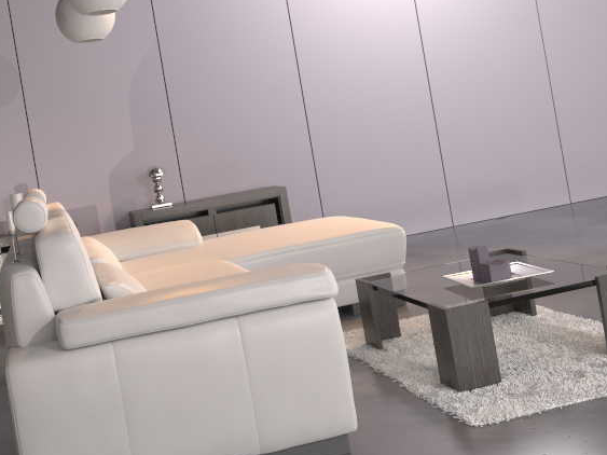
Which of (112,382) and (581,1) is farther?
(581,1)

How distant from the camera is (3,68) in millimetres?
6454

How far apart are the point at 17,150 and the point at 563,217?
388cm

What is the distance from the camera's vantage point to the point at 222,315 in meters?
2.65

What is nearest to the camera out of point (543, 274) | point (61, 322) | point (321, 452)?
point (61, 322)

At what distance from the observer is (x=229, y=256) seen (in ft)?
14.8

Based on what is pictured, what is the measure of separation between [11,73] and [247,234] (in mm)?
2401

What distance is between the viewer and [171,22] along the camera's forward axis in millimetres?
6748

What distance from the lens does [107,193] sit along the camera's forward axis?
22.0ft

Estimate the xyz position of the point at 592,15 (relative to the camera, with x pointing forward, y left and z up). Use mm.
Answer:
(7635, -2292, 1685)

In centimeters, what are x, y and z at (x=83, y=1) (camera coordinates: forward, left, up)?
(384, 91, 93)

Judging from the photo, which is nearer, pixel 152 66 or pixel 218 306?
pixel 218 306

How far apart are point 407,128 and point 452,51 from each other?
2.32ft

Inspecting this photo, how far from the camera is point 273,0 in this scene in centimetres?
694

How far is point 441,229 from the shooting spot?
7.40 meters

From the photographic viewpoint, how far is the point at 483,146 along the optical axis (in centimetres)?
744

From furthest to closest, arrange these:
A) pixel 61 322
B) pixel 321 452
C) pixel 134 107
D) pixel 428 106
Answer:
pixel 428 106
pixel 134 107
pixel 321 452
pixel 61 322

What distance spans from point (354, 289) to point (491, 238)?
2.09 metres

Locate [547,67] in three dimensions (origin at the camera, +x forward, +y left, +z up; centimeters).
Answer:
(757, -191, 126)

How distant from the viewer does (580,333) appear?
368cm

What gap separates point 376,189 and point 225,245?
259 cm

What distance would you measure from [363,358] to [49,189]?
352 centimetres

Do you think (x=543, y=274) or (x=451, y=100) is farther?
(x=451, y=100)
